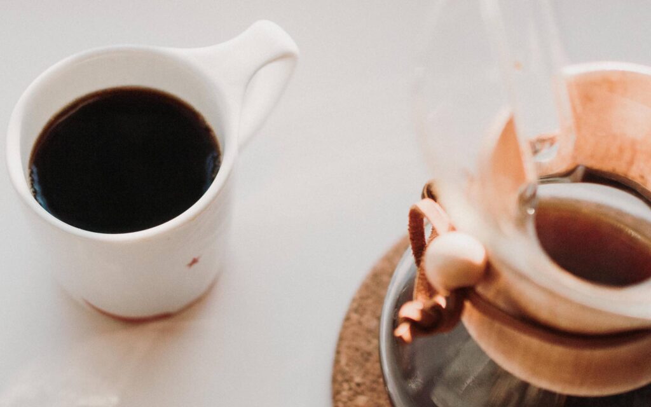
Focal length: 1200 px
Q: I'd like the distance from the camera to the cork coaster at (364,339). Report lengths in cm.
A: About 49.3 cm
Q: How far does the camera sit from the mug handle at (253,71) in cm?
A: About 45.2 cm
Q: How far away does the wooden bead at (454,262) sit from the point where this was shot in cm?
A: About 35.6 cm
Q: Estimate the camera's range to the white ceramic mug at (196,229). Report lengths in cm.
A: About 43.6 cm
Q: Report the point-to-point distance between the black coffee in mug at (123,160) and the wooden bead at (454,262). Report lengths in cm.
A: About 17.1 cm
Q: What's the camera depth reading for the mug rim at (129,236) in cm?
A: About 42.1 cm
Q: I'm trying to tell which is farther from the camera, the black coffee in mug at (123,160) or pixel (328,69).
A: Pixel (328,69)
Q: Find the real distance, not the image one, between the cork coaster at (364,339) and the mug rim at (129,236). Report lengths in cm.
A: About 12.0 cm
